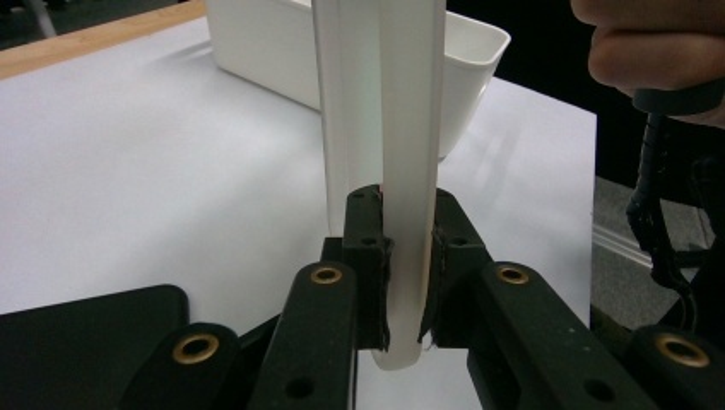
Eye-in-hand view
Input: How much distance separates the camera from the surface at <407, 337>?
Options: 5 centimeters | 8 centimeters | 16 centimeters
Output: 8 centimeters
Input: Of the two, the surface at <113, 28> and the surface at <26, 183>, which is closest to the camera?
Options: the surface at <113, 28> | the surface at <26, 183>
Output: the surface at <26, 183>
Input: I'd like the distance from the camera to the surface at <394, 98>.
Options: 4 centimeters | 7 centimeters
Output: 7 centimeters
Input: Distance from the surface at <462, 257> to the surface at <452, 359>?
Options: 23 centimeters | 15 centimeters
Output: 15 centimeters
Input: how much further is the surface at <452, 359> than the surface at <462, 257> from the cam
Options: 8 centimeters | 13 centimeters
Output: 13 centimeters
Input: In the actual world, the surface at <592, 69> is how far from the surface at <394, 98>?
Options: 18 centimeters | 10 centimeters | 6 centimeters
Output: 10 centimeters
